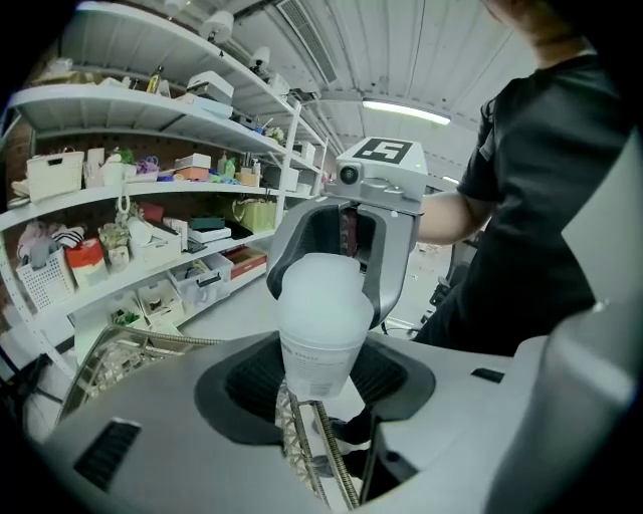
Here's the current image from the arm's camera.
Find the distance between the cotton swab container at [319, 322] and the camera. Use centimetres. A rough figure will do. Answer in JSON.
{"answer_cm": 7}
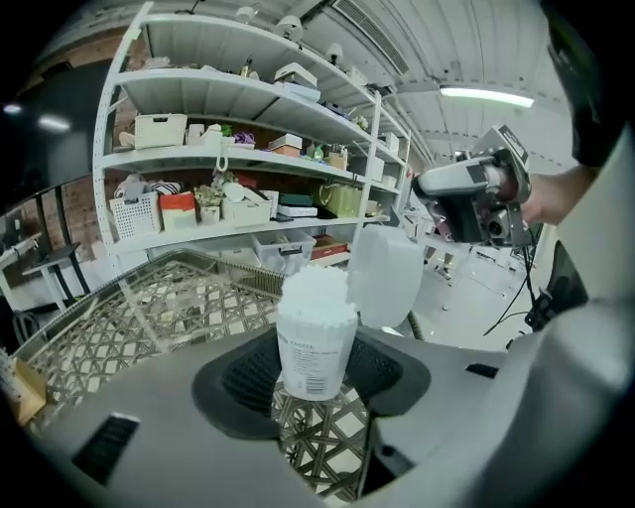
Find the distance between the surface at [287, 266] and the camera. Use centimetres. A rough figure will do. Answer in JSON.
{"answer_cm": 110}
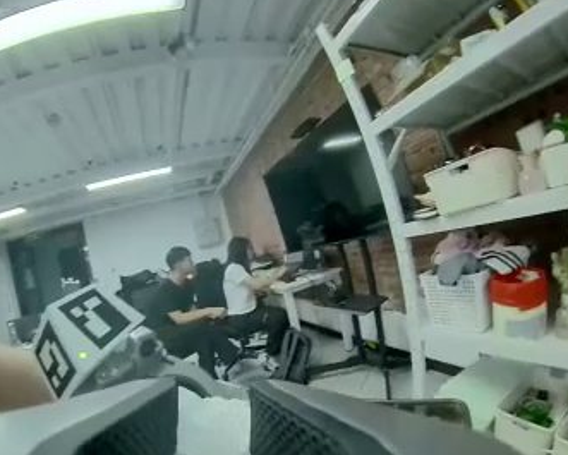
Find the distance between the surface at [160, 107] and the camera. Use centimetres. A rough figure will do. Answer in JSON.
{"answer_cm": 247}
